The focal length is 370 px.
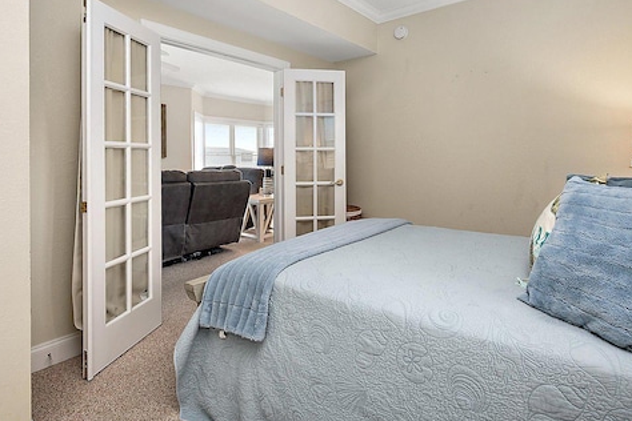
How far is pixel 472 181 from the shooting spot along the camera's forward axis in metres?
3.23

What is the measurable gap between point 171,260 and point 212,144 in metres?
4.42

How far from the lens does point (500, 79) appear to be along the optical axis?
9.80 feet

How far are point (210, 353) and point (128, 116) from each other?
1.46 meters

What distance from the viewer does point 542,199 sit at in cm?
289

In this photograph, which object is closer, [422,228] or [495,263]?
[495,263]

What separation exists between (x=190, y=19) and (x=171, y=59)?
3107 mm

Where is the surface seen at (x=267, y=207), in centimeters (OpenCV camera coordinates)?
(-76, -7, 582)

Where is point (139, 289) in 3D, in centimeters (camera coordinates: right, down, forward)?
(-111, 49, 241)

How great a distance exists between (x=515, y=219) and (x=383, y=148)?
142 centimetres

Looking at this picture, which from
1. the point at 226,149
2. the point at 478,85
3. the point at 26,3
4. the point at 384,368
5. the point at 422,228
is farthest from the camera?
the point at 226,149

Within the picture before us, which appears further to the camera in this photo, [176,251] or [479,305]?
[176,251]

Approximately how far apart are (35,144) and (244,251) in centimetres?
294

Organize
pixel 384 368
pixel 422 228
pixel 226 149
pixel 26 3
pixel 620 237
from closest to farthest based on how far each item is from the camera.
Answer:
pixel 620 237, pixel 384 368, pixel 26 3, pixel 422 228, pixel 226 149

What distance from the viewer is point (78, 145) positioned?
2160 millimetres

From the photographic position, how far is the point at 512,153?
300 cm

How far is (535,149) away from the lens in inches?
114

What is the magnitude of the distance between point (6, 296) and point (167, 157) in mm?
5920

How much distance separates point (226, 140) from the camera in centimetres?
821

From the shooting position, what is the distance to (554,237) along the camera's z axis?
1.09m

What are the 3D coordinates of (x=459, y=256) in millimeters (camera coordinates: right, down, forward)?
(655, 205, 1673)

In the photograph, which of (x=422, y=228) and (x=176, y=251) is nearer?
(x=422, y=228)

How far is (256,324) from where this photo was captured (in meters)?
1.40
